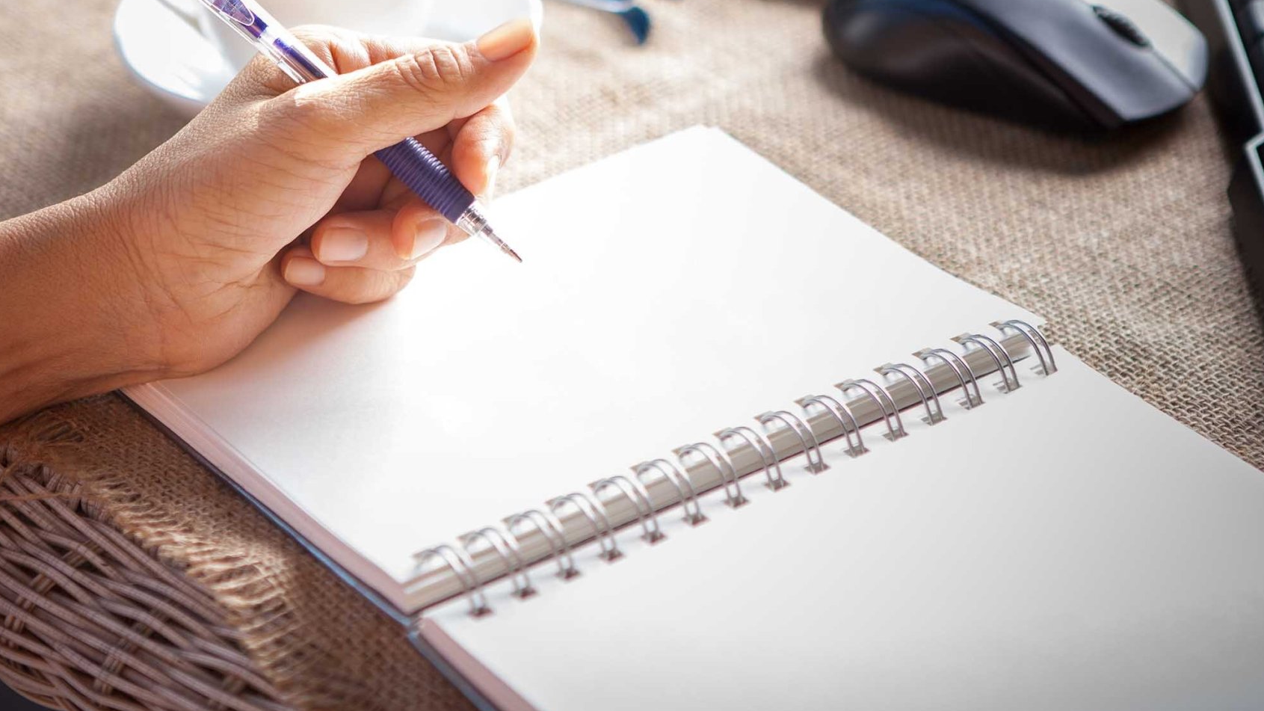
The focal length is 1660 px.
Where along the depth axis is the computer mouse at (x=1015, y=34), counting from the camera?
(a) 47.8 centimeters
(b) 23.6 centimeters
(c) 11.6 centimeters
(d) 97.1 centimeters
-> a
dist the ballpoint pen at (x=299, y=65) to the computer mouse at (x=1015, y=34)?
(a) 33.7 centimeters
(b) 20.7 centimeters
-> b
